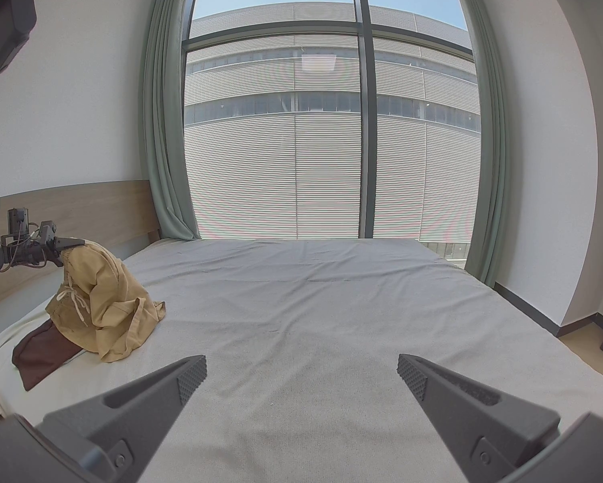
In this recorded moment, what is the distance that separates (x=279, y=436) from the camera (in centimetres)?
24.9

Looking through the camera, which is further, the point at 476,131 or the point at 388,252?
the point at 476,131

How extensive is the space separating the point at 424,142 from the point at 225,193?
1.514 metres

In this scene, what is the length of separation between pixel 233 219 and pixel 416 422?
1.556 meters

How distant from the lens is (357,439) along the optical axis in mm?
236

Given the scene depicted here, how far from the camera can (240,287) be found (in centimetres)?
75.1

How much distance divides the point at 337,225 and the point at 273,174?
2.001ft

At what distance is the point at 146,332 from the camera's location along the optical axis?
45.9cm

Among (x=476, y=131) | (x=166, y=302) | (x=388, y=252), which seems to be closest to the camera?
(x=166, y=302)

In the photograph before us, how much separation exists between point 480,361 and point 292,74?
6.115 ft

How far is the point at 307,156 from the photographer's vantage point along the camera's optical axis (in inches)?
57.72

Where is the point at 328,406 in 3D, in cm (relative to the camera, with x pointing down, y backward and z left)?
(28.8, -30.1, -4.8)

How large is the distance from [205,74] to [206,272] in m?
1.527

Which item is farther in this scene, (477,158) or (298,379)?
(477,158)

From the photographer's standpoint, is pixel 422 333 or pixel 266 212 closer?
pixel 422 333

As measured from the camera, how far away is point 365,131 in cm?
133.6

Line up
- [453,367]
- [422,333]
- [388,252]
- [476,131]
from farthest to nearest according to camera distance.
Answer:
1. [476,131]
2. [388,252]
3. [422,333]
4. [453,367]

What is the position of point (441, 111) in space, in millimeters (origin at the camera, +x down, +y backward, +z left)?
(-986, -1244, -1043)

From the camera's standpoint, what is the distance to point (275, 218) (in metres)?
1.561

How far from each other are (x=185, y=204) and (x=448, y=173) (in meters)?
1.980

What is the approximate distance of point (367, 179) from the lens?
4.500 ft

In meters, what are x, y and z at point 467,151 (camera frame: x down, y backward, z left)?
(-0.717, -1.288, -1.284)

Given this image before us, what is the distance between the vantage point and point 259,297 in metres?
0.683
